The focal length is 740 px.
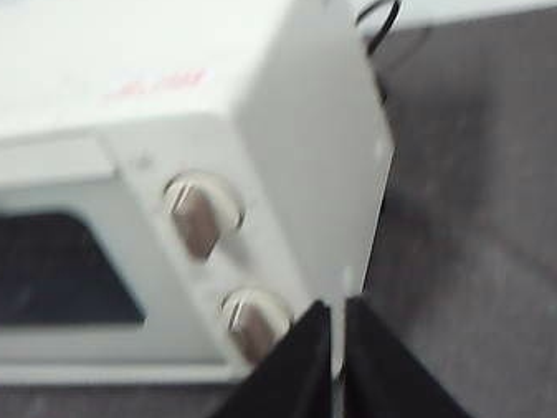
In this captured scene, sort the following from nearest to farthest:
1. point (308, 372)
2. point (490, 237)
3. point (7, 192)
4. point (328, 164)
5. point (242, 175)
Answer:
point (308, 372) < point (242, 175) < point (7, 192) < point (328, 164) < point (490, 237)

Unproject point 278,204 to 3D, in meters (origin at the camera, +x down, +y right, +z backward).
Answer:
(-0.002, 0.000, -0.336)

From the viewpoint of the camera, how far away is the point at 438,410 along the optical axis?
0.086 metres

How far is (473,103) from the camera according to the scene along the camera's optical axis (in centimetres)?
61.6

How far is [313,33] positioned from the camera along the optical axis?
0.398m

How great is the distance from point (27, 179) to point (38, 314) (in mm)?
113

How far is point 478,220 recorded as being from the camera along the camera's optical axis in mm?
505

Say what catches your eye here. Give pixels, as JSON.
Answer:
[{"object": "black cable", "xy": [384, 23]}]

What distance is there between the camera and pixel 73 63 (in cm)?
38.3

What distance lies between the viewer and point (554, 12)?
69.3 centimetres

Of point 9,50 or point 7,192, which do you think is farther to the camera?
point 9,50

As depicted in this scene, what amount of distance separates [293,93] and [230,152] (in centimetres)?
6.5

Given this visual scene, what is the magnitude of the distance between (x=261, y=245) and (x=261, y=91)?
71 mm

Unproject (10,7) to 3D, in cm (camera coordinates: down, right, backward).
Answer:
(-13.4, -17.6, -49.8)

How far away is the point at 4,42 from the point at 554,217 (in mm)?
360

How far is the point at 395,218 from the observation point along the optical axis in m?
0.534

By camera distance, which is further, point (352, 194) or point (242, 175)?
point (352, 194)

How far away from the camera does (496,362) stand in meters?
0.414
